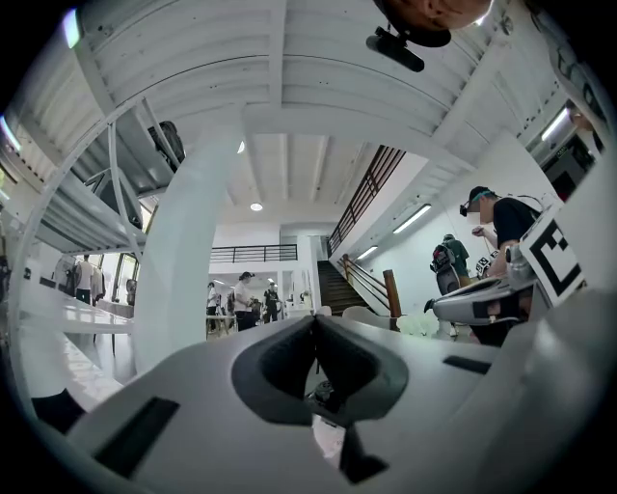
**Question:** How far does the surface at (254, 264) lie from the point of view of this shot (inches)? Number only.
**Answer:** 236.1

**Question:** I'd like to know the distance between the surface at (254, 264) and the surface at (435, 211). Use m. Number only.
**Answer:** 6.440

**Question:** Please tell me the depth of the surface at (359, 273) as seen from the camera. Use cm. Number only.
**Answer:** 406.9

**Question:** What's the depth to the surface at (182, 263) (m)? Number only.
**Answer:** 0.458

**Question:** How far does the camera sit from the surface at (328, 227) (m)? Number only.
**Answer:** 7.332

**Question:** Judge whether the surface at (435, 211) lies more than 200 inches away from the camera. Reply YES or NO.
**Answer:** NO

